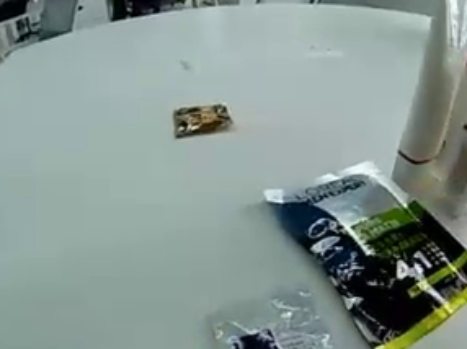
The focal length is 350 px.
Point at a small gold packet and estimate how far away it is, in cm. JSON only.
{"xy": [204, 119], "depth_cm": 37.2}
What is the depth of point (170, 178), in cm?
29.6
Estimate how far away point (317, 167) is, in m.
0.317
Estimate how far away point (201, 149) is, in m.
0.330
